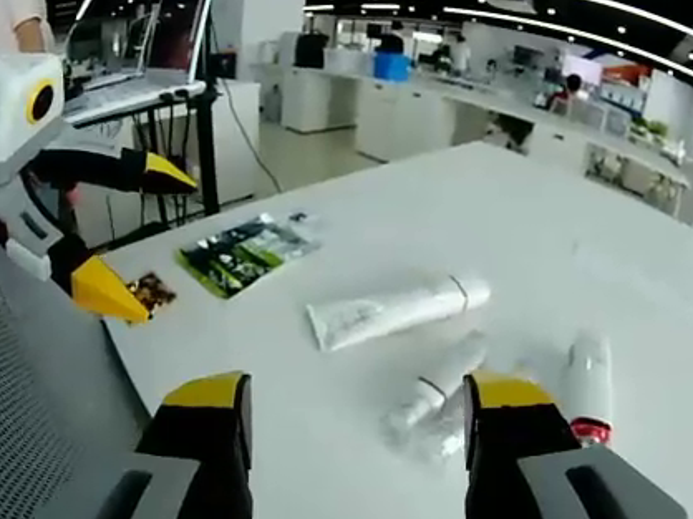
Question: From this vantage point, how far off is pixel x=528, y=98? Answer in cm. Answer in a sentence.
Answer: The z-distance from the camera to pixel x=528, y=98 is 330.8 cm.

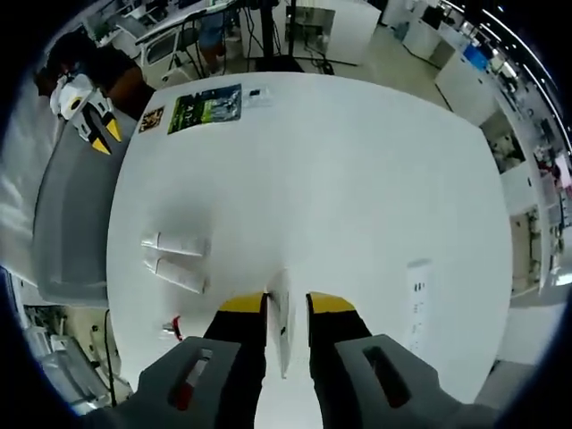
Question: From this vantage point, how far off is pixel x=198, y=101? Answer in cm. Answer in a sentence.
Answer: The z-distance from the camera to pixel x=198, y=101 is 32.7 cm.

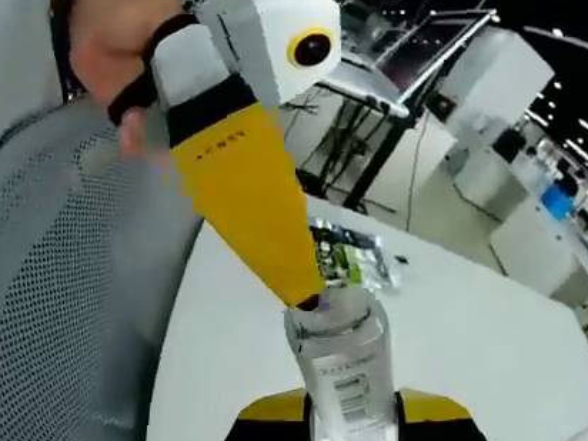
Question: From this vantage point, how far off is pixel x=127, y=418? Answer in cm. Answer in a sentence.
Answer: The z-distance from the camera to pixel x=127, y=418 is 17.7 cm.

